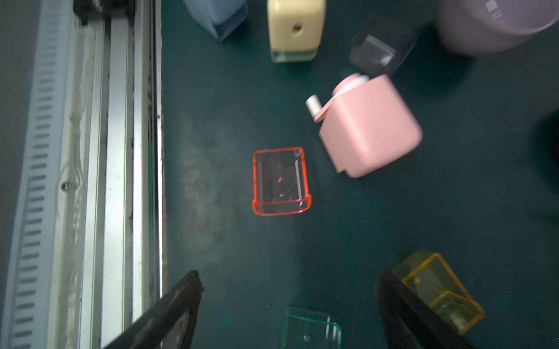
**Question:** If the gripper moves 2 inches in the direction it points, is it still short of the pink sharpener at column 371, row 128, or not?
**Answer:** yes

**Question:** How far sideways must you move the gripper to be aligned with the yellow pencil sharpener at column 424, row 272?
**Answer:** 5.9 inches to the right, roughly.

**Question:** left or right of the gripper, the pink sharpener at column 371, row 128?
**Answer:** My answer: right.

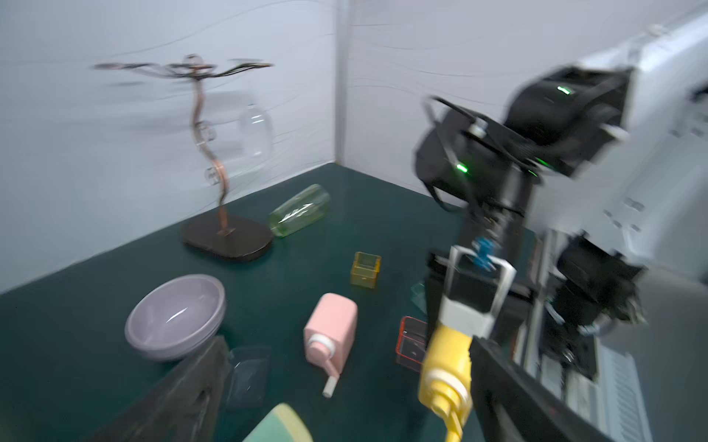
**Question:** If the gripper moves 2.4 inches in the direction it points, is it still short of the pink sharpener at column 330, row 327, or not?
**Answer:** yes

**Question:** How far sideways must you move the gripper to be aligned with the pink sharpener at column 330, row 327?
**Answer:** 1.0 inches to the left, roughly.

